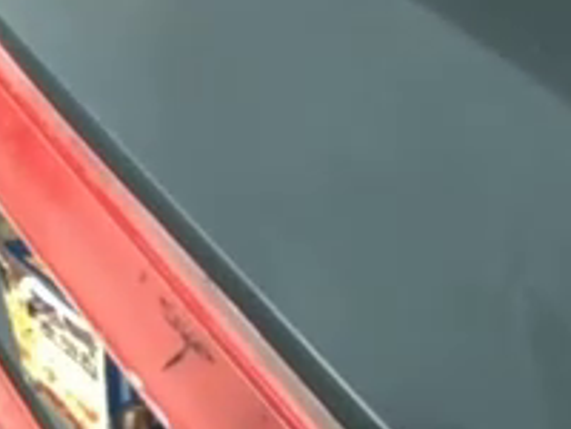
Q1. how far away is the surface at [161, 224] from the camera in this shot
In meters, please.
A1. 0.280 m

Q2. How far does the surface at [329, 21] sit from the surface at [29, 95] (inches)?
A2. 4.2 in

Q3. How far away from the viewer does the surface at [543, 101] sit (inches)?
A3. 12.0 in

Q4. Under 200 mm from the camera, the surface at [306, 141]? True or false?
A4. false

